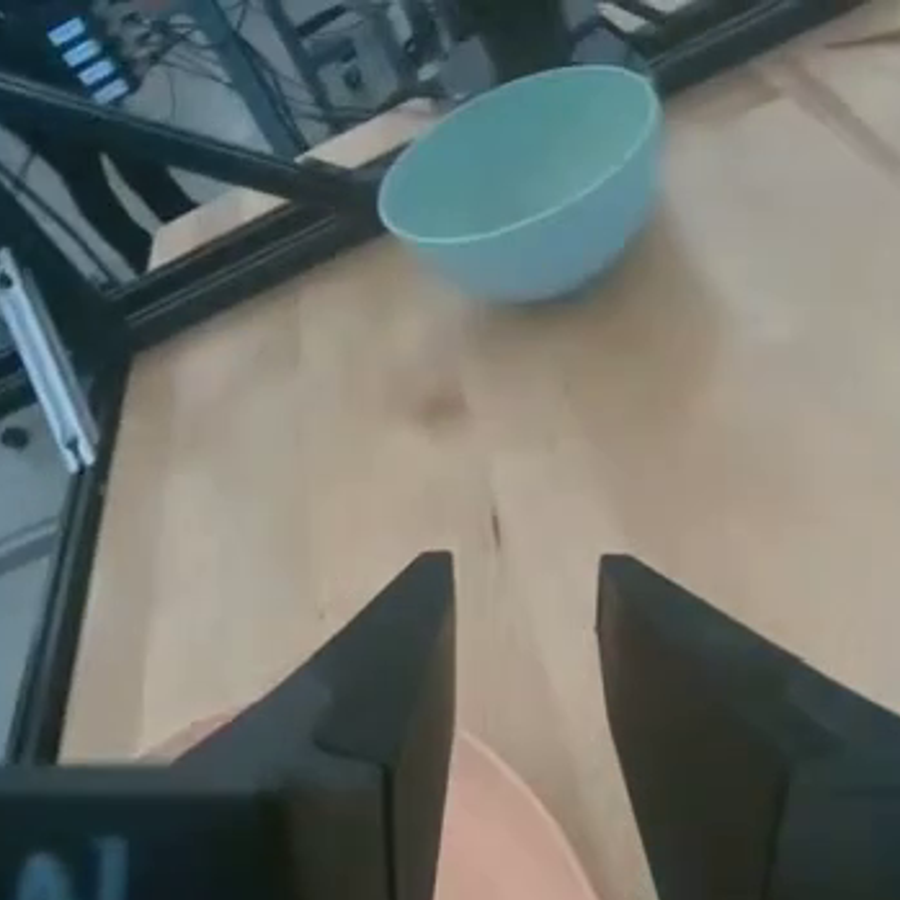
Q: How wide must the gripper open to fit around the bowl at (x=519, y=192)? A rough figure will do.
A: roughly 0.14 m
